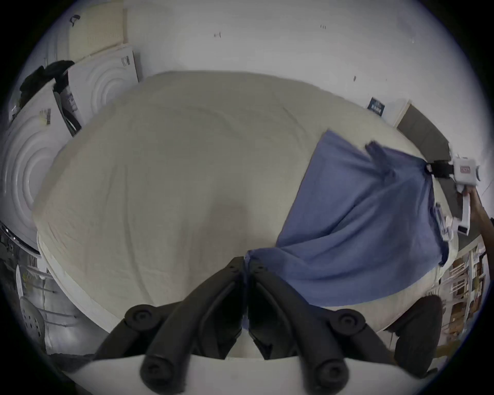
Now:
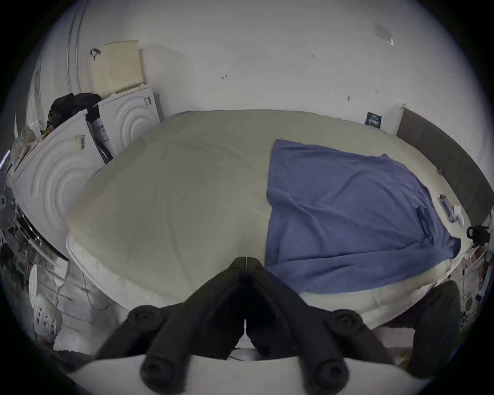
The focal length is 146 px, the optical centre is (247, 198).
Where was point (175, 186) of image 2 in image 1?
[138, 167]
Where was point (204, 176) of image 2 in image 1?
[177, 152]
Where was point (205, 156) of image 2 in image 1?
[182, 123]
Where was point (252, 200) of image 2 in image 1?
[245, 195]
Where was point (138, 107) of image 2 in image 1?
[114, 69]
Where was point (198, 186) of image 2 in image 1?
[167, 168]
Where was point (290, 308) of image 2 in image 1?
on the gripper
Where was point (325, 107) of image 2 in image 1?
[328, 82]
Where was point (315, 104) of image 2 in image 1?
[317, 77]
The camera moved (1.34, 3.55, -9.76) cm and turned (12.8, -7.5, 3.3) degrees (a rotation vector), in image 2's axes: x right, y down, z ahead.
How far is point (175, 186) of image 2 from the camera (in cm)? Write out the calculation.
Same point in image 1: (138, 167)
Lens distortion: too large to triangulate
Estimated depth: about 33.6 cm
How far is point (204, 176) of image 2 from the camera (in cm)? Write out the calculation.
Same point in image 1: (177, 152)
Lens distortion: too large to triangulate
Estimated depth: about 35.5 cm
